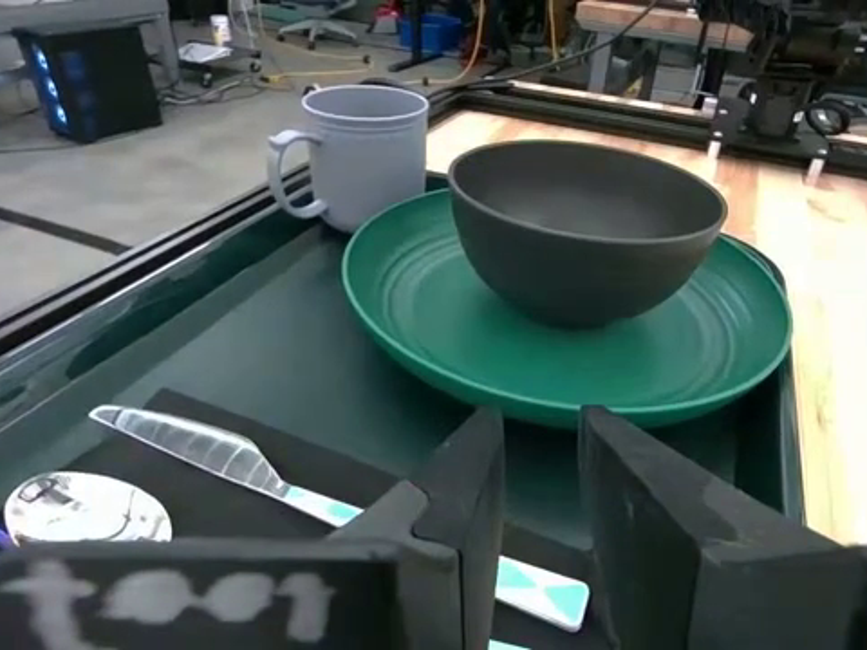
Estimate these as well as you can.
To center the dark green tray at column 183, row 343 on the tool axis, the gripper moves 18.3 centimetres left and 6.2 centimetres down.
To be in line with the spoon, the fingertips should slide 16.2 centimetres left.
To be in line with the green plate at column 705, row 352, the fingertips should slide 10.9 centimetres right.
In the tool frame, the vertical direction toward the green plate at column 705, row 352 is down.
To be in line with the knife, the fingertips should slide 13.7 centimetres left.
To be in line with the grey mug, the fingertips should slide 10.2 centimetres left.
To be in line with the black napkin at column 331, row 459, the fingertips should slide 8.2 centimetres left.
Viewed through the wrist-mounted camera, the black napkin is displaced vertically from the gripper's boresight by 8.6 centimetres down.
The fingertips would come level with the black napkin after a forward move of 12.6 centimetres.
